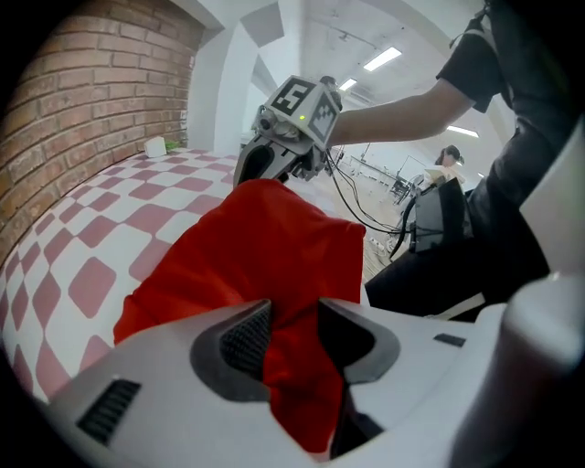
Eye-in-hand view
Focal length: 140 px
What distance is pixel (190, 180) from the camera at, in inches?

around 11.0 in

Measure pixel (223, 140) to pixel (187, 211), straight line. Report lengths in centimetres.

around 81.3 cm

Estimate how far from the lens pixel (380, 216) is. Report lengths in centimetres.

around 254.5 cm

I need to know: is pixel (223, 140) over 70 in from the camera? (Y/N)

N

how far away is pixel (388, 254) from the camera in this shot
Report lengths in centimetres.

around 165.7 cm

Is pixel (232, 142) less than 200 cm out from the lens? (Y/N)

Y

